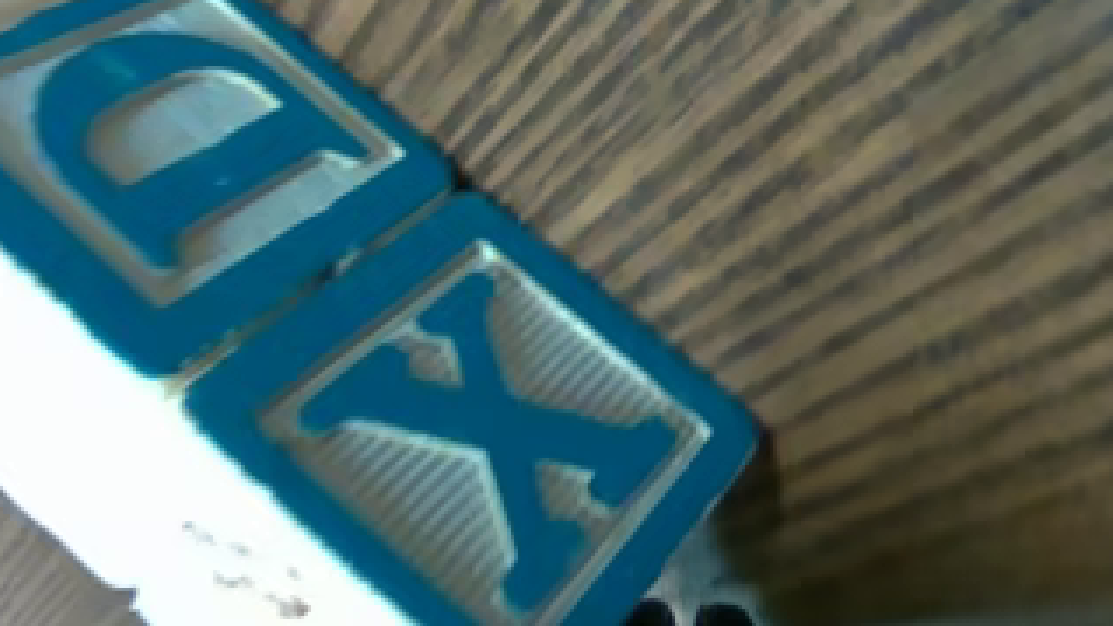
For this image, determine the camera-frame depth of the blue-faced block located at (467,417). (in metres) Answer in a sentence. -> In this image, the depth of the blue-faced block located at (467,417) is roughly 0.076 metres.
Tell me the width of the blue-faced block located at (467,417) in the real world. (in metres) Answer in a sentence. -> A gripper closing on the blue-faced block located at (467,417) needs an opening of about 0.029 metres.
